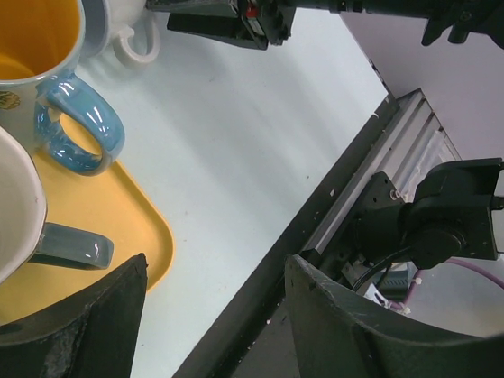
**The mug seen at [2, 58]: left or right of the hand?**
left

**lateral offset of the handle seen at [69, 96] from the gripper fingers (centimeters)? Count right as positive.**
-7.1

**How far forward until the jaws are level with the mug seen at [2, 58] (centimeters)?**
15.8

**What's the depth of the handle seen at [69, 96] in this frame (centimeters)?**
17.1

